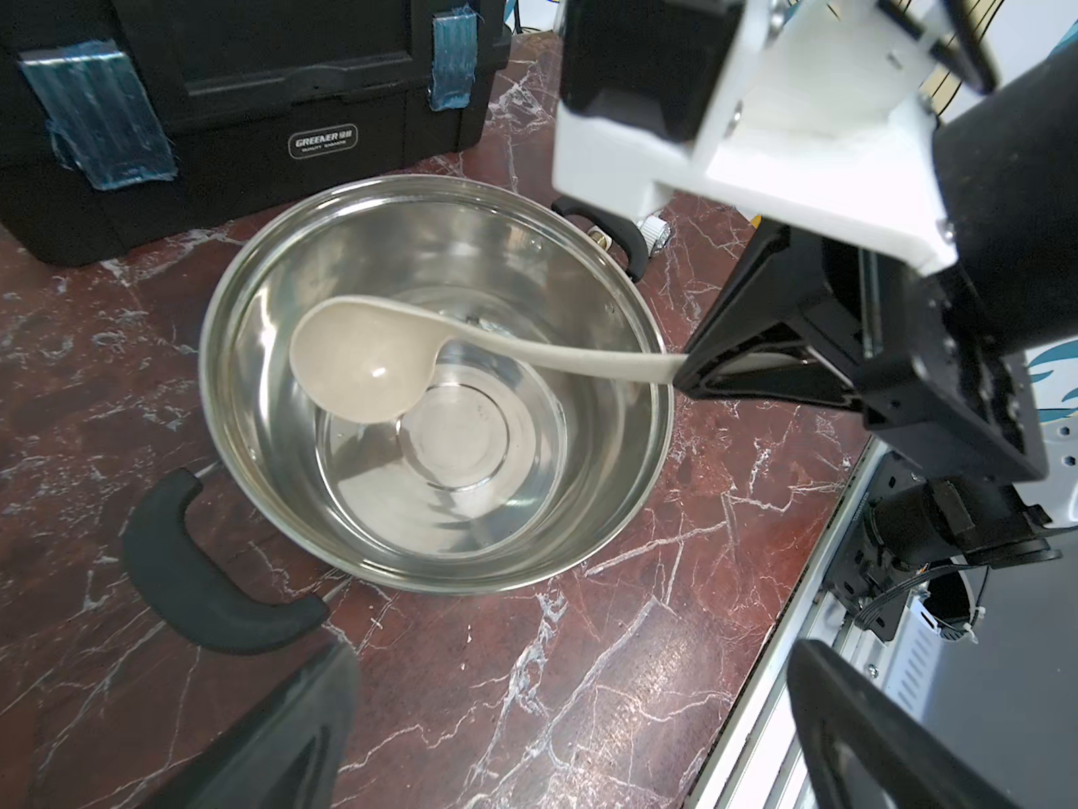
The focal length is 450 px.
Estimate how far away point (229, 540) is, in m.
0.282
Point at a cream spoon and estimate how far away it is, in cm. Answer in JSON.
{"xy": [363, 369], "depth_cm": 28.7}
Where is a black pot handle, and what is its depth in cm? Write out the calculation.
Position in the image: (206, 589)
Edges: (142, 500), (277, 649)
Size in the image = sqrt((277 - 142)^2 + (649 - 500)^2) = 201 px
Physical size: about 7.7 cm
Depth = focal length * physical size / size in the image = 450 * 7.7 / 201 = 17.2 cm
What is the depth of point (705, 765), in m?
0.319
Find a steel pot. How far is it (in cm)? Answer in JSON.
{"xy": [245, 363], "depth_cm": 23.9}
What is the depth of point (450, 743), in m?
0.273
